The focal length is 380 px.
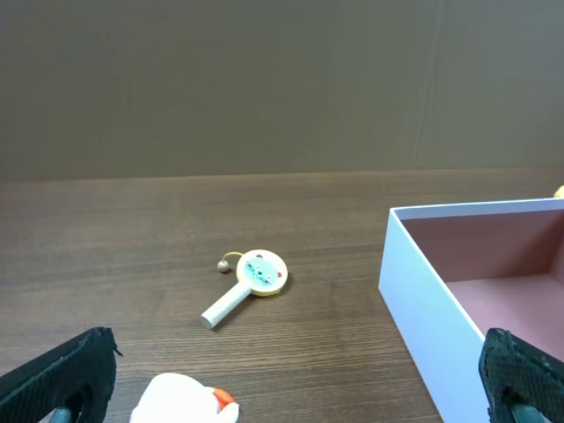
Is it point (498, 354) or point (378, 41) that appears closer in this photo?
point (498, 354)

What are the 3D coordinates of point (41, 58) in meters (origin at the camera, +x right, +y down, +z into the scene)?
(-0.319, -0.204, 0.519)

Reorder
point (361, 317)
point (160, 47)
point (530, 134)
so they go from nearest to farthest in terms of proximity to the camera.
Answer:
point (361, 317) → point (160, 47) → point (530, 134)

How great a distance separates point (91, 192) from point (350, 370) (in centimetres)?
46.2

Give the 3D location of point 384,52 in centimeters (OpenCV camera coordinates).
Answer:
(14.8, -22.9, 54.0)

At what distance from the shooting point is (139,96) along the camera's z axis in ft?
1.809

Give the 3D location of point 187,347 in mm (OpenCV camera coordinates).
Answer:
(-77, 110, 313)

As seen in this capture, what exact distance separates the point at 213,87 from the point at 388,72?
256 mm

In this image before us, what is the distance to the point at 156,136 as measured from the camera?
582 millimetres

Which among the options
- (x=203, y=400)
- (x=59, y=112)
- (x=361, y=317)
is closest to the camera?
(x=203, y=400)

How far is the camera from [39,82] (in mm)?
534

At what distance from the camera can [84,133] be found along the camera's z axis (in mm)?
573

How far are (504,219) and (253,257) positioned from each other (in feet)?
0.793

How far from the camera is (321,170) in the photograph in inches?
24.63

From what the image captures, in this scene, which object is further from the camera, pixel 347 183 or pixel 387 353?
pixel 347 183

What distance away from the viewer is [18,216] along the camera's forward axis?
20.17 inches

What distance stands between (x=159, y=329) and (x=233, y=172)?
0.331 metres

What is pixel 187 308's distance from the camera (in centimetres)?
35.4

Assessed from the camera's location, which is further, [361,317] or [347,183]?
[347,183]

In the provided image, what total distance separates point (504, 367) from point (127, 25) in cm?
56.5

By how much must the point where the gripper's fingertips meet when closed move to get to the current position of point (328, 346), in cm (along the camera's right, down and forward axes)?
(3.4, 7.6, 21.5)

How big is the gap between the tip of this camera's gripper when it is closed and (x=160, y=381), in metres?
0.176

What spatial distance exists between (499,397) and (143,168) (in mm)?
595

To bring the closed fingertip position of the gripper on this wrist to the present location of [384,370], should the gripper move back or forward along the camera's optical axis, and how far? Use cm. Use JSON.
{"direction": "forward", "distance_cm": 19.2}

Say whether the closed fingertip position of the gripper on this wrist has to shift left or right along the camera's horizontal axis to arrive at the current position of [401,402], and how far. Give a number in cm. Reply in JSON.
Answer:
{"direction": "right", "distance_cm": 8.0}

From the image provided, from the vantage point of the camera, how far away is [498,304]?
0.345 meters

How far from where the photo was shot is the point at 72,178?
60.7cm
